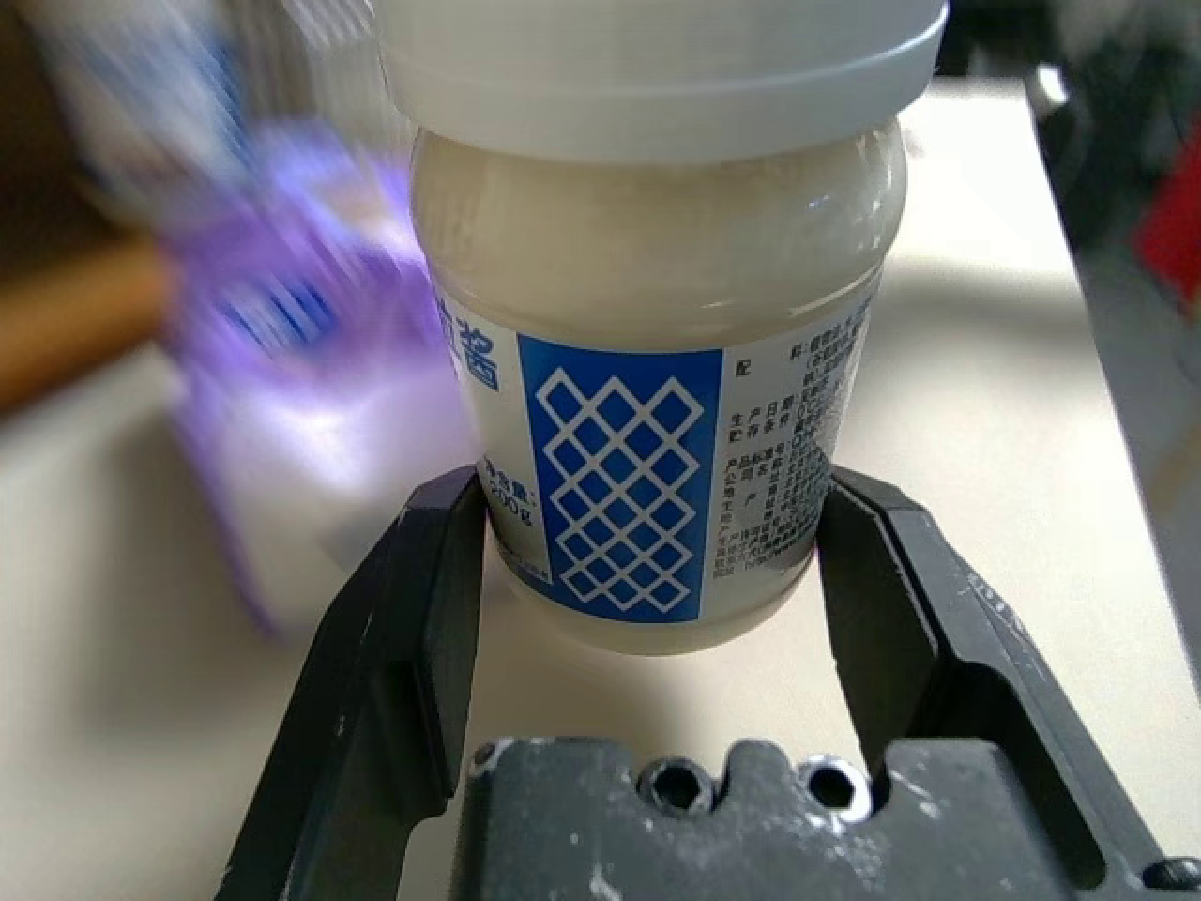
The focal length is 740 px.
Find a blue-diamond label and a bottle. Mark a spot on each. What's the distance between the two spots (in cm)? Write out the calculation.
Blue-diamond label: pixel (657, 479), depth: about 8.3 cm
Bottle: pixel (661, 186), depth: about 6.4 cm
Gap in the image plane: about 2.6 cm
Depth gap = 8.3 - 6.4 = 1.9 cm
Distance = sqrt(gap in the image plane^2 + depth gap^2) = sqrt(2.6^2 + 1.9^2) = 3.2 cm
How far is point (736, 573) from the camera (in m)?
0.096
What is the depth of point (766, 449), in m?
0.082
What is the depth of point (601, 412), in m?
0.077
